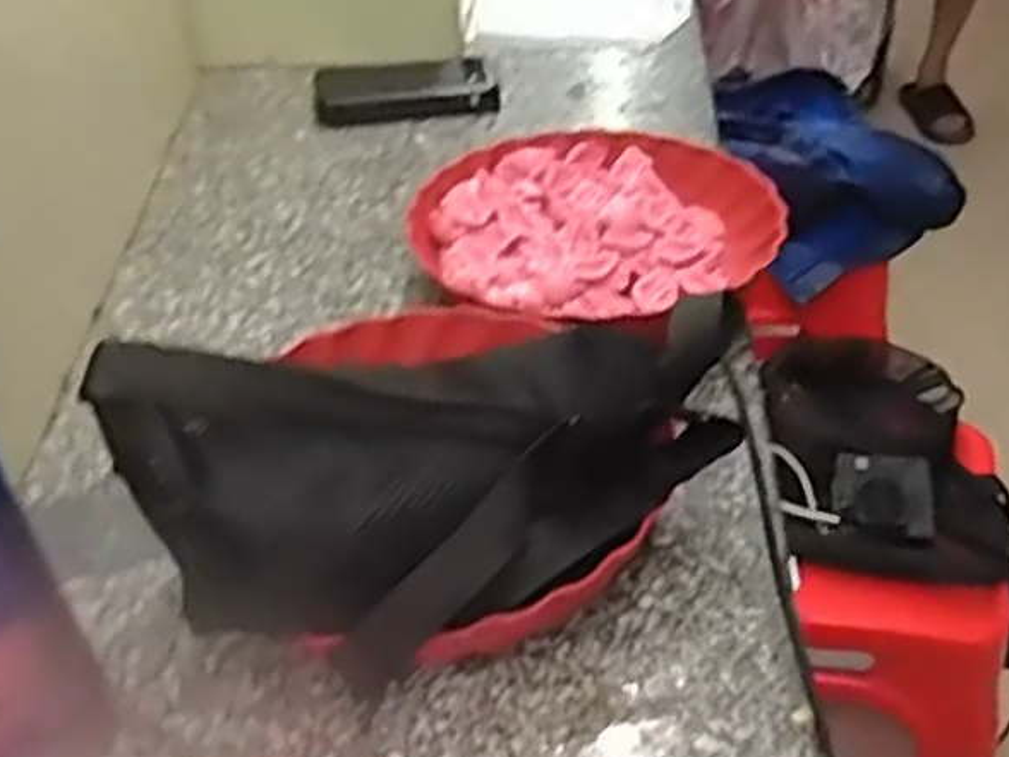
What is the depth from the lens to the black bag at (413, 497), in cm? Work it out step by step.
Edges: (114, 472), (741, 426)
True size across the line of sight ≈ 28.9 cm
Size in the image = √((741 - 114)² + (472 - 426)²) = 629 px
Focal length ≈ 1130 px
Depth = focal length × true size / size in the image = 1130 × 28.9 / 629 = 51.9 cm
